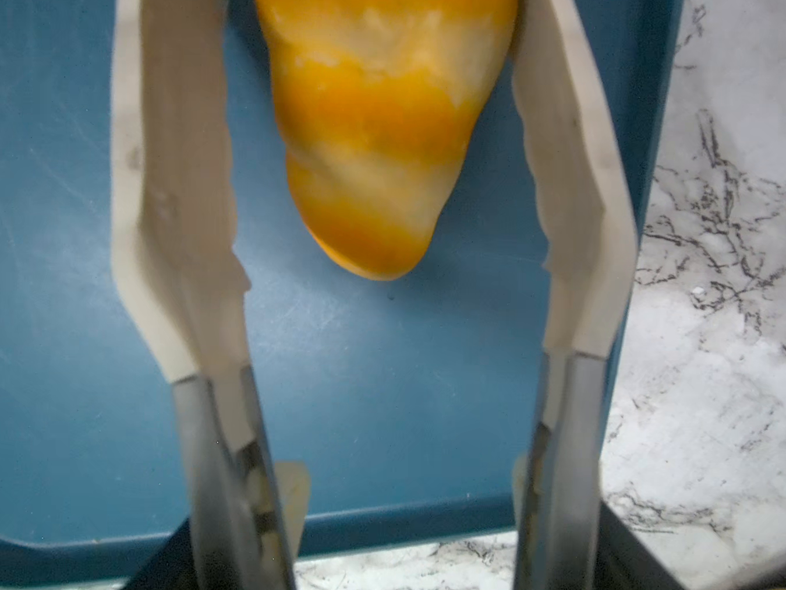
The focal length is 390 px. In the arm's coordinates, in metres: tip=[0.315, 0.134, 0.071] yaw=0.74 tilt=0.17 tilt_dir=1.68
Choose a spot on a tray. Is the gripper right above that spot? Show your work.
Tray: pixel (25, 477)
Spot straight below the gripper: (388, 349)
Gap right in the picture ≈ -0.141 m
Gap up in the picture ≈ -0.047 m
Picture right, in the arm's axes = (cos(yaw), sin(yaw)) = (cos(0.74), sin(0.74)) = (0.738, 0.674)
Picture up, in the arm's axes = (-sin(yaw), cos(yaw)) = (-0.674, 0.738)
Move = gap right × picture right + gap up × picture up = -0.141 × (0.738, 0.674) + (-0.047) × (-0.674, 0.738) = (-0.072, -0.130) m
Target = tip + move = (0.315, 0.134) + (-0.072, -0.130) = (0.243, 0.004) m
Length of the move = √((-0.072)² + (-0.130)²) = 0.149 m
Lined up (within 0.02 m)? 0.149 ≥ 0.02, so no
